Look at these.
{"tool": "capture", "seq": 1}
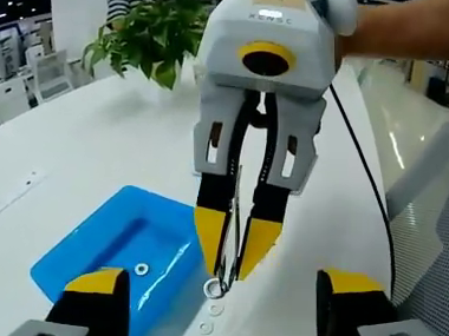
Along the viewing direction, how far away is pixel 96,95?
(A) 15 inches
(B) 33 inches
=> B
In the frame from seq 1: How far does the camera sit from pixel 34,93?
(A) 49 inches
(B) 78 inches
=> B
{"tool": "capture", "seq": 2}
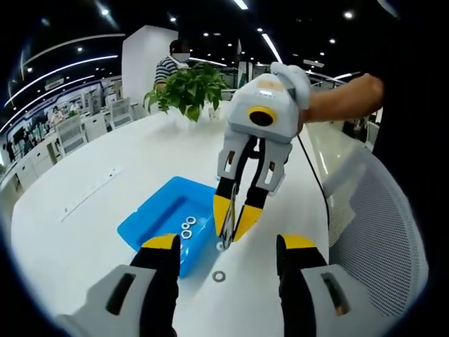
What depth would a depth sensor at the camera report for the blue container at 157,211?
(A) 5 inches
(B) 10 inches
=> B
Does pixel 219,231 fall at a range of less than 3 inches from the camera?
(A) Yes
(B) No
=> B
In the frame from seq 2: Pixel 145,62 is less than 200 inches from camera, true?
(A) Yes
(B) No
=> A
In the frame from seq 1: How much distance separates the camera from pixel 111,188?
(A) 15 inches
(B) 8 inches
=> A
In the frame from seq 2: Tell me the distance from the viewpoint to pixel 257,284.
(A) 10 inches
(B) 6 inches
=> B
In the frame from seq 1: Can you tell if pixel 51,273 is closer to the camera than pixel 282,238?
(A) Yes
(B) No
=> A
